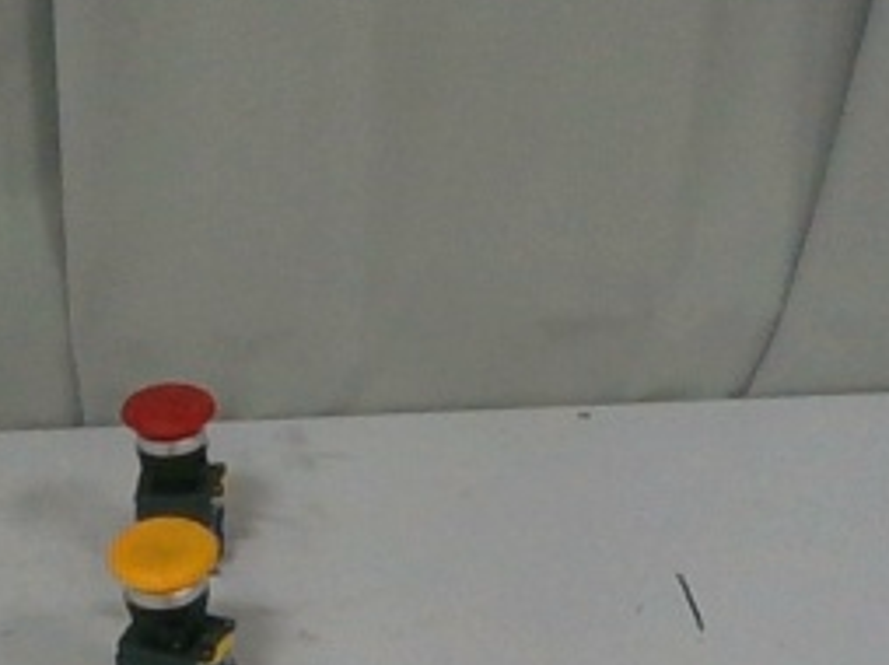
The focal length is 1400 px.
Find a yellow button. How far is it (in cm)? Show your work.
Pixel: (162, 554)
Opposite edges: (110, 556), (215, 556)
Span in pixels = 215 - 110 = 105 px
Actual span ~ 3.6 cm
Distance from the camera = focal length * actual span / span in pixels = 1400 * 3.6 / 105 = 48.0 cm
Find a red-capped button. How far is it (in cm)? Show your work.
Pixel: (173, 407)
Opposite edges: (124, 411), (215, 411)
Span in pixels = 215 - 124 = 91 px
Actual span ~ 3.7 cm
Distance from the camera = focal length * actual span / span in pixels = 1400 * 3.7 / 91 = 56.9 cm
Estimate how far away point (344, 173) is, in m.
0.612
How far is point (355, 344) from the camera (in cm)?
67.2
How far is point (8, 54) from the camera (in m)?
0.569
